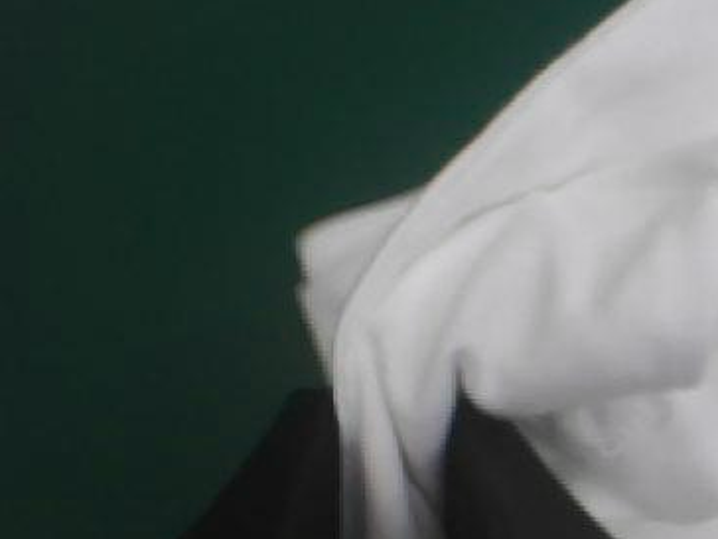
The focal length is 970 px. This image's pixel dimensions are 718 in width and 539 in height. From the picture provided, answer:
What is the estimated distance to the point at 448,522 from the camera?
113mm

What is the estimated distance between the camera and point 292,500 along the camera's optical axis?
0.092 m

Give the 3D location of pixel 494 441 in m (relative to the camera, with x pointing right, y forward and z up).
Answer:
(0.014, 0.103, -0.018)

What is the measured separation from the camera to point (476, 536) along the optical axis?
0.305 ft

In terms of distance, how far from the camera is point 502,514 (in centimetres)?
8.9

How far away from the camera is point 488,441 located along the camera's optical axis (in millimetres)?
103

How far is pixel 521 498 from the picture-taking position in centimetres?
9.2

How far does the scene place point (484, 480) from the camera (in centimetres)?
9.5

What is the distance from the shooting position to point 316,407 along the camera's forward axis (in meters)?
0.112

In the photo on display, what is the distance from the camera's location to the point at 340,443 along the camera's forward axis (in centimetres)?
10.9
